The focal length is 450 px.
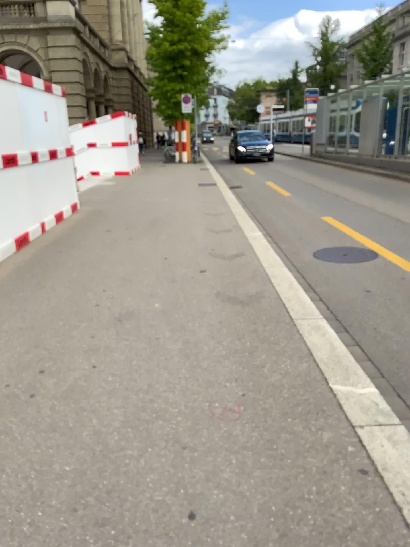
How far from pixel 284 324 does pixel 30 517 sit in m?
2.17

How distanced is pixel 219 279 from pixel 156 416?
2218mm

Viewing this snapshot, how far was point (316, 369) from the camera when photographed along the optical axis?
107 inches

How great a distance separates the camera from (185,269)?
183 inches

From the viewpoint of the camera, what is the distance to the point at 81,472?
188 cm

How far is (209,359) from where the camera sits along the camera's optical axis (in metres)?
2.83

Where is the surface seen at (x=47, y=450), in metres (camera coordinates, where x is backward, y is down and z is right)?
(-2.01, 0.80, -0.71)

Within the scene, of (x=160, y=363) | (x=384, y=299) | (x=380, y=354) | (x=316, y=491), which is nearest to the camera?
(x=316, y=491)

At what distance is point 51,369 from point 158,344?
2.27 feet

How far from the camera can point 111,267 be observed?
15.5ft

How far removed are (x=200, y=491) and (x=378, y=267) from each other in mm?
3693

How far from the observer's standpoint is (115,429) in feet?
7.08

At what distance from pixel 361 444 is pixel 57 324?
223 centimetres

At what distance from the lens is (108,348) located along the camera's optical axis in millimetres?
2955

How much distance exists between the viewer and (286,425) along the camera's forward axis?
2203 millimetres

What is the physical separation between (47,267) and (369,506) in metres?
3.95

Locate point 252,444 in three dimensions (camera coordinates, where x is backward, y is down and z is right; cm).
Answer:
(-206, 79, 21)

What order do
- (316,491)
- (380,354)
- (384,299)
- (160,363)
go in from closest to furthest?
(316,491) < (160,363) < (380,354) < (384,299)

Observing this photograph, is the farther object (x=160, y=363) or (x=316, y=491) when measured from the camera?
(x=160, y=363)

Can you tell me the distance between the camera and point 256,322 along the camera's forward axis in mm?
3398

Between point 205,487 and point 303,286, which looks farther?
point 303,286

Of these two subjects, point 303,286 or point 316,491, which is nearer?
point 316,491

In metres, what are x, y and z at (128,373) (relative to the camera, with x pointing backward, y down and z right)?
(-2.65, 0.60, -0.46)
